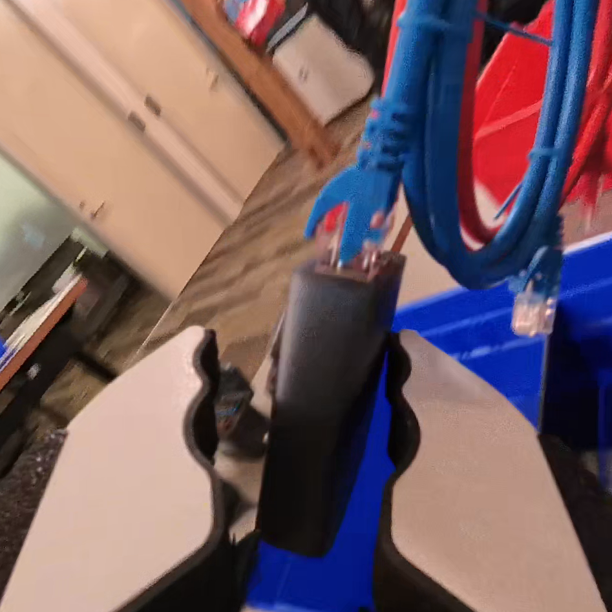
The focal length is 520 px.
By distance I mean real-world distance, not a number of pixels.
Measured point to point, point column 249, row 505 and point column 192, row 153 are 4.66 m apart.
The z-distance from the camera to point column 249, row 505 is 0.50 m.
In this image, the depth of point column 242, row 505 is roughly 0.50 m.
The camera sees point column 257, row 81 at a depth of 3.72 m.
The range from the camera to point column 429, row 225 is 0.12 m.
The range from the camera to point column 229, row 164 is 5.12 m.
The z-distance from the camera to point column 192, row 153 is 4.80 m.
The picture puts point column 10, row 404 at a depth of 1.47 m.
